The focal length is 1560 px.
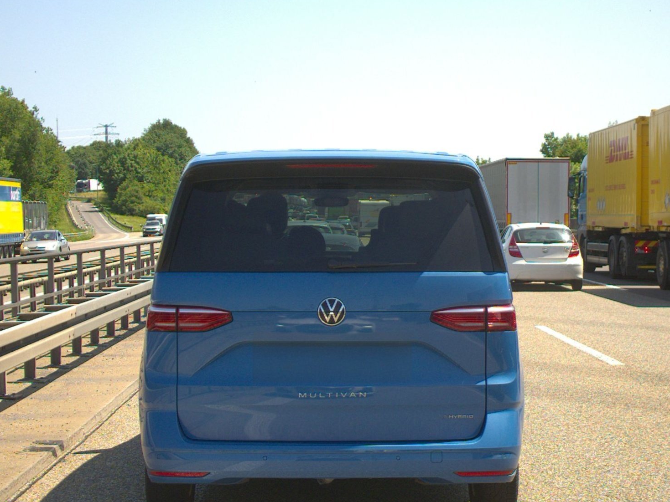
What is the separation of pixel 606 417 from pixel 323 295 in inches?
223

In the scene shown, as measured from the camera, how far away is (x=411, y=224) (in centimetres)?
738

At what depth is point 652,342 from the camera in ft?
65.5

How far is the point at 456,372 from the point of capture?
7.24 metres

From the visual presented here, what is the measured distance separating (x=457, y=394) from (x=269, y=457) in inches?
35.7

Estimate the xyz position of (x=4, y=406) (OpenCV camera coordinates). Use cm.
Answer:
(-259, 121, 1229)

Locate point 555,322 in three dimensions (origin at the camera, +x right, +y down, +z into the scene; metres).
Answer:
(3.33, 1.07, 23.59)

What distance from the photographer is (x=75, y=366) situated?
15400 millimetres

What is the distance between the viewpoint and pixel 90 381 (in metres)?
14.4

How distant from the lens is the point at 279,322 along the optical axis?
283 inches

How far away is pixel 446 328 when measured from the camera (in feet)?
23.6

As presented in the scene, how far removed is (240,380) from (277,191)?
2.94 ft

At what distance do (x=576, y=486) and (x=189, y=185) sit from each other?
319cm

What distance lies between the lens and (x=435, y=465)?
713 cm

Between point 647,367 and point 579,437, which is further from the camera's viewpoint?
point 647,367

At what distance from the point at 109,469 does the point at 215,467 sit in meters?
2.73

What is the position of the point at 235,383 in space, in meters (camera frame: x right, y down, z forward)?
(-0.46, 0.61, 7.22)

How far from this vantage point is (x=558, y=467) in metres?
9.79

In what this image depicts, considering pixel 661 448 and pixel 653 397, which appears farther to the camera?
pixel 653 397

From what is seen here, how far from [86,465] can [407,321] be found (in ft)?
11.2

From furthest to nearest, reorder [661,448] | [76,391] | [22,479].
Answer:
1. [76,391]
2. [661,448]
3. [22,479]

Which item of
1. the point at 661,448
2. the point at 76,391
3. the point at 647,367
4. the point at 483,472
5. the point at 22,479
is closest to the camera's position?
the point at 483,472

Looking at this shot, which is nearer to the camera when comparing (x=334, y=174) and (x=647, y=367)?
(x=334, y=174)
